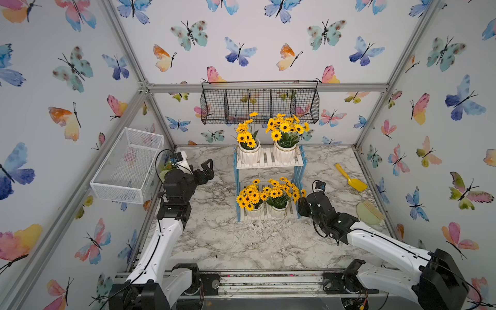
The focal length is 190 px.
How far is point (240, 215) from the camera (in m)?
0.919
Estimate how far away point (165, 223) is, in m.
0.534
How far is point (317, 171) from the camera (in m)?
1.108
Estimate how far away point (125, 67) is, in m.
0.840
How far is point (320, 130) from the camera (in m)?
1.189
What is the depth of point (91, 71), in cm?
68.7
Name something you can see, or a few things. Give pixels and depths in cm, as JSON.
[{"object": "blue white two-tier shelf", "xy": [267, 188], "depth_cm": 82.6}, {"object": "yellow plastic scoop", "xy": [355, 182], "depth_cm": 105.8}]
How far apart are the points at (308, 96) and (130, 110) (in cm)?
81.0
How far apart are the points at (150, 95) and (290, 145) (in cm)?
74.2
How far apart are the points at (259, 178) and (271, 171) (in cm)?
7.8
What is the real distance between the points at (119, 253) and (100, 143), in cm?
45.4
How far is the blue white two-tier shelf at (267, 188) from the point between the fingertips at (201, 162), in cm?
29.3
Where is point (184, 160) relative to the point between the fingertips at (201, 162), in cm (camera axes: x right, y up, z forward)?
-3.0, 0.8, -10.6
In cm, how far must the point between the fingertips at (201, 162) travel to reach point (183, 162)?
11.2
